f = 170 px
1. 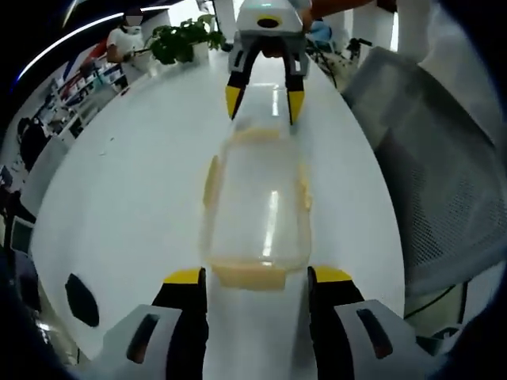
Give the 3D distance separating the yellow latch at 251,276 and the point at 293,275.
approximately 1.5 inches

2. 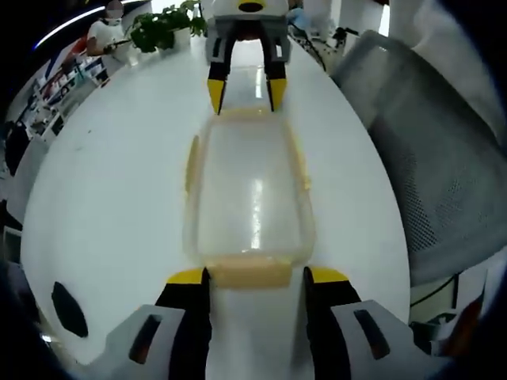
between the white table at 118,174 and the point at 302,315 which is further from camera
the white table at 118,174

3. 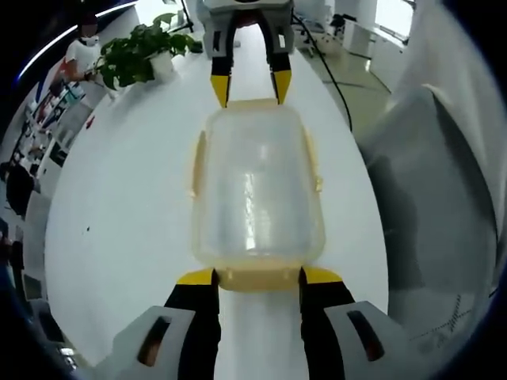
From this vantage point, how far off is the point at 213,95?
approximately 13.9 inches

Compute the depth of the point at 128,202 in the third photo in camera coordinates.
approximately 9.9 inches

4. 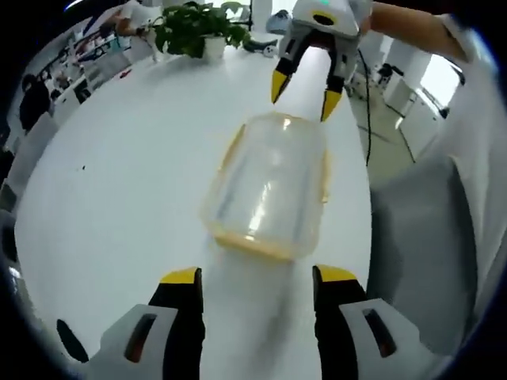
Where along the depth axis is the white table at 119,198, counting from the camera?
approximately 8.1 inches

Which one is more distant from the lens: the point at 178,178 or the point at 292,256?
the point at 178,178

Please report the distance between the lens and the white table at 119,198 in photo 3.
approximately 10.2 inches

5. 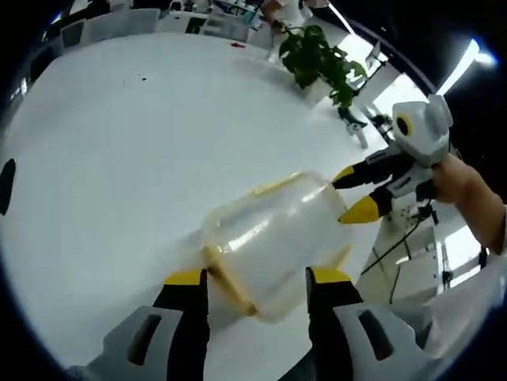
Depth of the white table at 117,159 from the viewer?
approximately 6.7 inches

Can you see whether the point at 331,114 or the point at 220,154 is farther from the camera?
the point at 331,114

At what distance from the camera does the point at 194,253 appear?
approximately 6.7 inches

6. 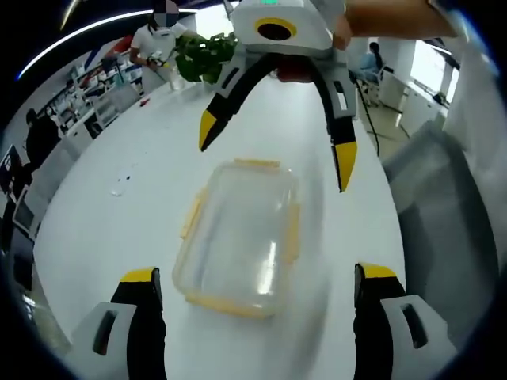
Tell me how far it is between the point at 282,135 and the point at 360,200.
approximately 8.8 inches

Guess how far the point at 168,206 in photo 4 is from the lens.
approximately 8.4 inches

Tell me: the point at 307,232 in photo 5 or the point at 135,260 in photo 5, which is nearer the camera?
the point at 135,260 in photo 5

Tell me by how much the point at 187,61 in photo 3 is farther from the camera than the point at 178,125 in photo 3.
approximately 7.7 inches

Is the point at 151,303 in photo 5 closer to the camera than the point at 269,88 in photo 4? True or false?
true

